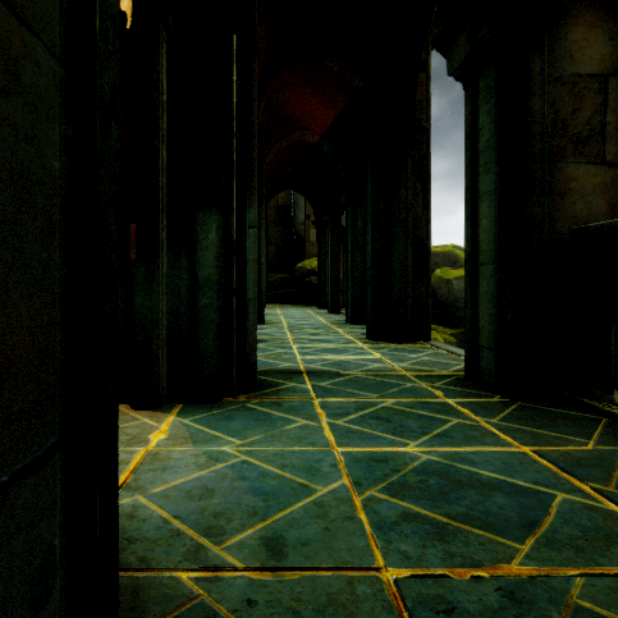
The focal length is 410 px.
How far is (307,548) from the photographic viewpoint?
1424 mm

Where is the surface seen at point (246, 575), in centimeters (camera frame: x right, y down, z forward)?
(-20, 81, 129)

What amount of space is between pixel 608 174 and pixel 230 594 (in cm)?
379

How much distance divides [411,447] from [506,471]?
1.50 feet

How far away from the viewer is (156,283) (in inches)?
111

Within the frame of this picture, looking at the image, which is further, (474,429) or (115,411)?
(474,429)

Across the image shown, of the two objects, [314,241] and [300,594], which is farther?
[314,241]

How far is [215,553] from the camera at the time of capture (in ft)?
4.49

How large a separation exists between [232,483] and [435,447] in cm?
115

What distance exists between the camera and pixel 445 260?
1715 cm

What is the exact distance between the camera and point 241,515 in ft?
5.24

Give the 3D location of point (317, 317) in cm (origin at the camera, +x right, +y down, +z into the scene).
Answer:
(19, 21, 1122)

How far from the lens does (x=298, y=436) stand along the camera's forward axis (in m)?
2.45

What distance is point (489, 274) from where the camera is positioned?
3.64m

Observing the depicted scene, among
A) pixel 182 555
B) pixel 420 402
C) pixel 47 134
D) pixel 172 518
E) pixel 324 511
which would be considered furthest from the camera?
pixel 420 402

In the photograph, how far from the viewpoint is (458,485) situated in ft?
6.34

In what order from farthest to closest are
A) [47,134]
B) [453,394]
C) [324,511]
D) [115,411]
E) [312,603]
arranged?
[453,394]
[324,511]
[312,603]
[115,411]
[47,134]

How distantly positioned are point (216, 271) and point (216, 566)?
207cm

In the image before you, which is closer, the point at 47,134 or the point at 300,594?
the point at 47,134

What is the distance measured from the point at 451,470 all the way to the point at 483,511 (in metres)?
0.36

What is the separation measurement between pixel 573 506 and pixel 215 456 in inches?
61.8

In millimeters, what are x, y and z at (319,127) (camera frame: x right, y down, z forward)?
(197, -4025, 8856)

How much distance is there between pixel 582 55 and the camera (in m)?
3.26
